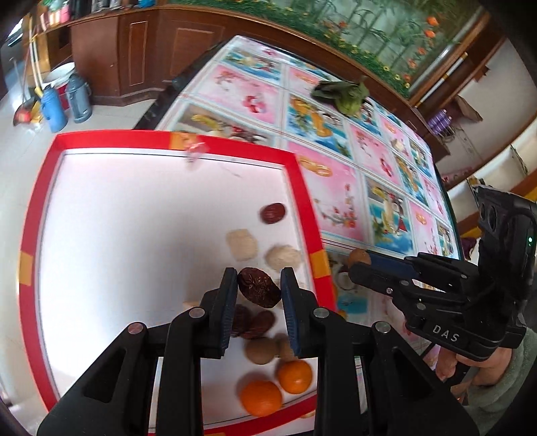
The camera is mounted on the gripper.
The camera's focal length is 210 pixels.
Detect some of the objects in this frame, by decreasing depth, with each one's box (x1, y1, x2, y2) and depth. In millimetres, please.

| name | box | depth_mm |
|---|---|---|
| green leafy vegetable | [311, 78, 369, 116] | 343 |
| beige dried fruit piece | [265, 245, 302, 272] | 182 |
| beige dried fruit piece | [226, 229, 258, 261] | 160 |
| beige dried fruit piece | [277, 336, 298, 362] | 139 |
| beige dried fruit piece | [245, 337, 278, 365] | 132 |
| orange tangerine | [277, 360, 313, 394] | 127 |

